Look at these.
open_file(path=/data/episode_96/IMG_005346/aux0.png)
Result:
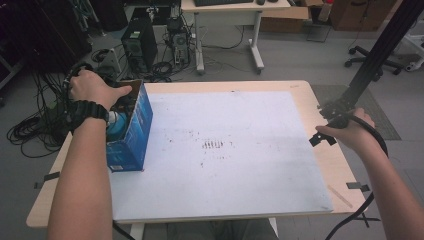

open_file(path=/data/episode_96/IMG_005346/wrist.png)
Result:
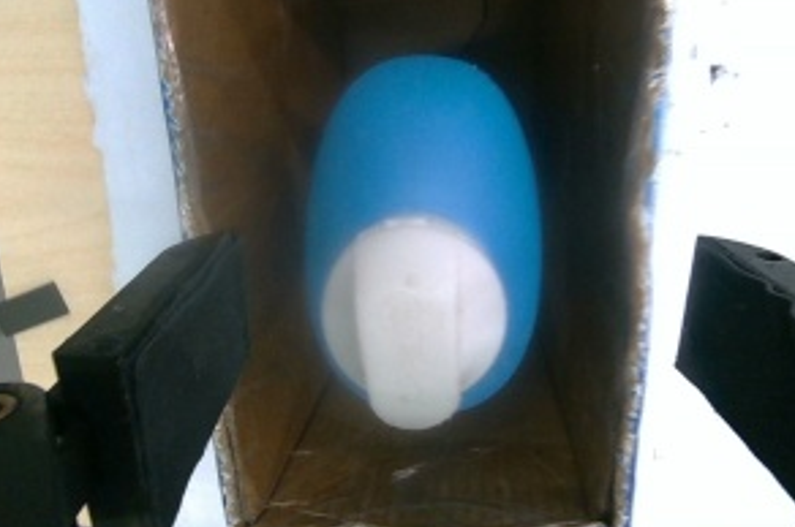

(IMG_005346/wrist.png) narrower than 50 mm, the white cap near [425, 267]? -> yes
